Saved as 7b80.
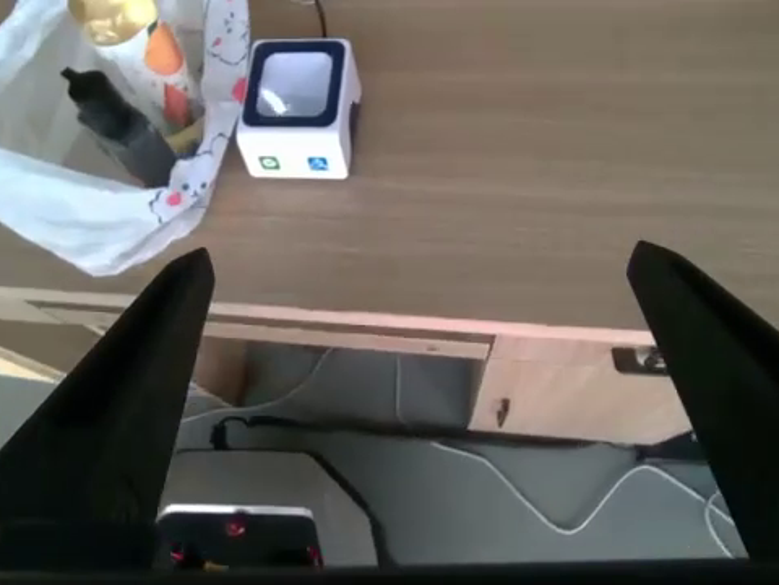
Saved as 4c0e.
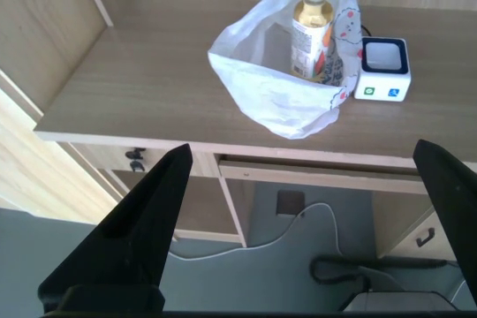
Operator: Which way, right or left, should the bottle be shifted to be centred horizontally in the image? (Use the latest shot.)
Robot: left
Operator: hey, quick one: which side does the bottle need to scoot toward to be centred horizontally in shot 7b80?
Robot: right
